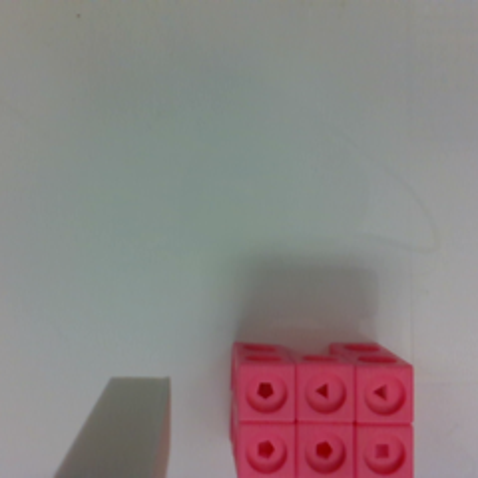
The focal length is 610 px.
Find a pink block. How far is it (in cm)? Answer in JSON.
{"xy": [383, 445], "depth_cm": 20.8}
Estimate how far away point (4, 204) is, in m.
0.242
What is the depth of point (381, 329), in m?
0.243
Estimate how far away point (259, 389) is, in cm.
20.9
